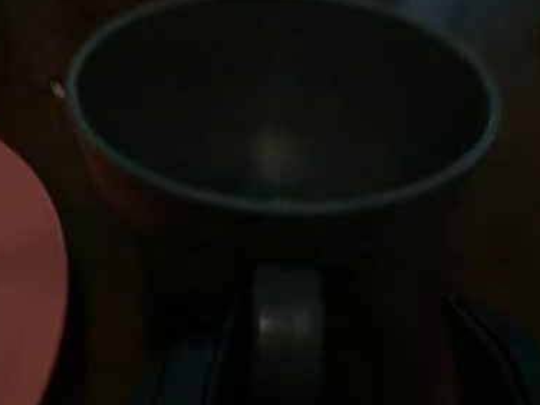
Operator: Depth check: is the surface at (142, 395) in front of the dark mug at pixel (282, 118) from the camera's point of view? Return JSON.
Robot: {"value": true}
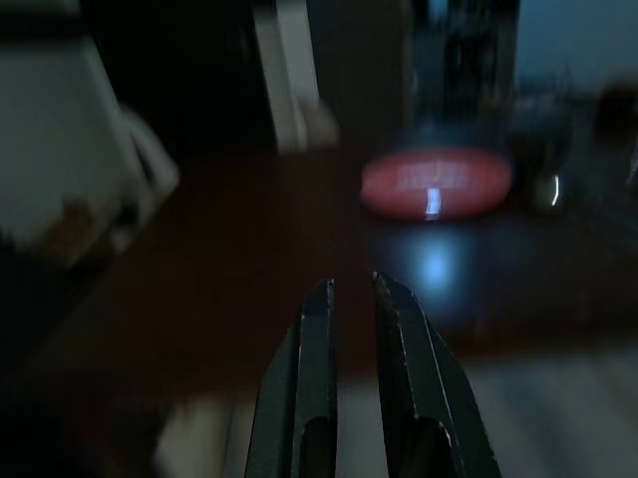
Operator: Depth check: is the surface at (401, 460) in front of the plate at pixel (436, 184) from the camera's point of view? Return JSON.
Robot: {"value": true}
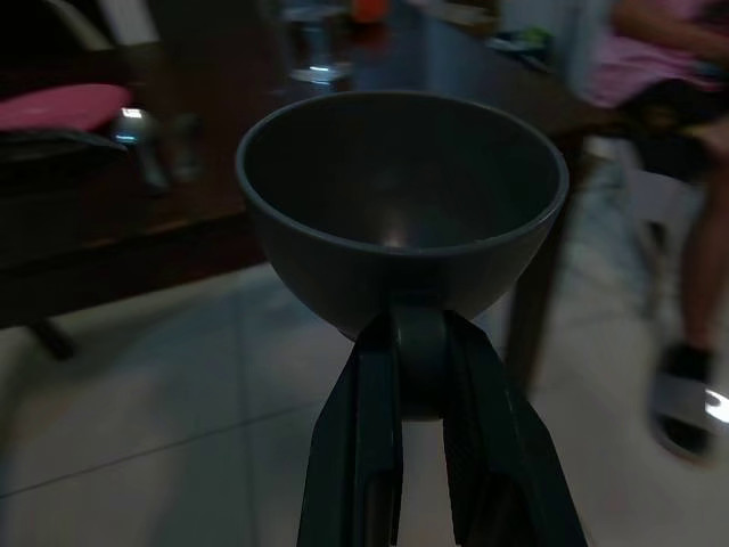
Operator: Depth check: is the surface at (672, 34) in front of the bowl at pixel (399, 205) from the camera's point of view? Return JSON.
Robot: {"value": false}
